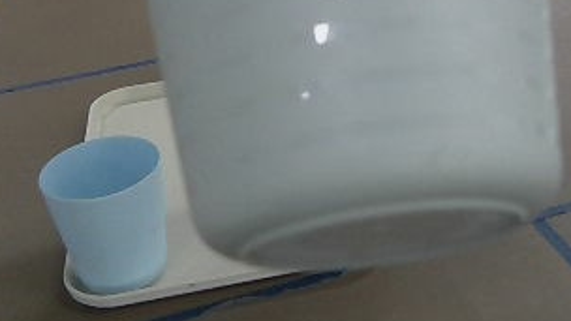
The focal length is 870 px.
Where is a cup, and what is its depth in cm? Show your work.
Location: (115, 237)
Edge pixels: (96, 140), (116, 291)
Span in pixels = √((116 − 96)² + (291 − 140)²) = 152 px
Actual span ≈ 10.0 cm
Depth = focal length × actual span ÷ span in pixels = 870 × 10.0 ÷ 152 = 57.2 cm
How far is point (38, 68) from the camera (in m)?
0.916
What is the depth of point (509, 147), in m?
0.148
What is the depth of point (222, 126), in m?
0.151
